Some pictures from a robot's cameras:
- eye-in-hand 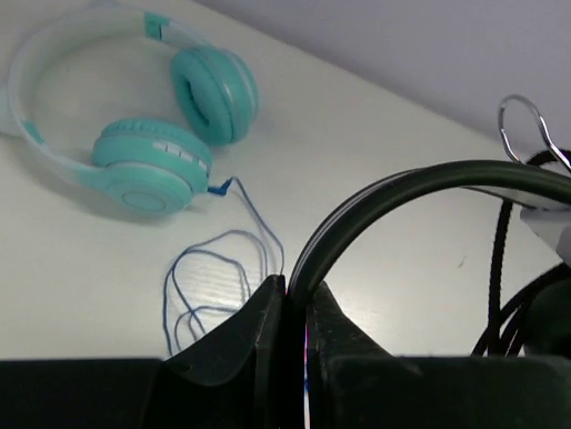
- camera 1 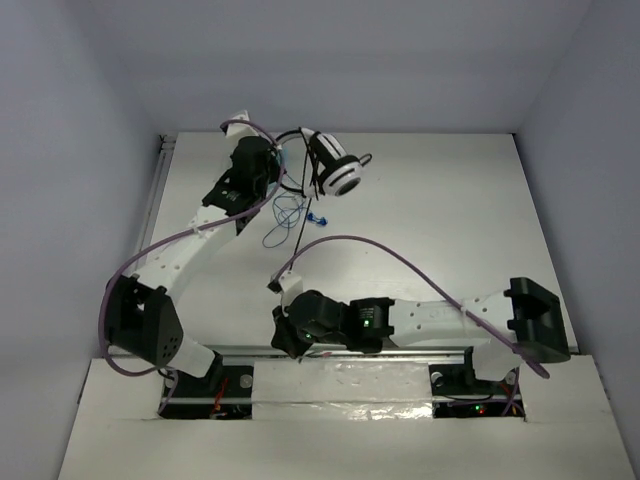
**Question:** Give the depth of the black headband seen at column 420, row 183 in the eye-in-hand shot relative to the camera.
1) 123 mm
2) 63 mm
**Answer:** 1)

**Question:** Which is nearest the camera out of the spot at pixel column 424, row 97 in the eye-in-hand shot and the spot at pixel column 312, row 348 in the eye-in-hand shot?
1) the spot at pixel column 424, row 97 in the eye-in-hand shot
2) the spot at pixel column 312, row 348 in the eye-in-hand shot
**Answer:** 2)

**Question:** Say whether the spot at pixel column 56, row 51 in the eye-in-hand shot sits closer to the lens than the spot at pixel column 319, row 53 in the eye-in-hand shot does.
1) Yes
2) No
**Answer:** 1)

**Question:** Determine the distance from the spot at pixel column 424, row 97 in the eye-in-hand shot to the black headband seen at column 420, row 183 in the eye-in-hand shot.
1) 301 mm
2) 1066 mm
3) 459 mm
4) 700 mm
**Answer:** 3)

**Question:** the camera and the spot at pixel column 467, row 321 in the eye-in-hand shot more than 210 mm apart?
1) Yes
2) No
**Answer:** 1)

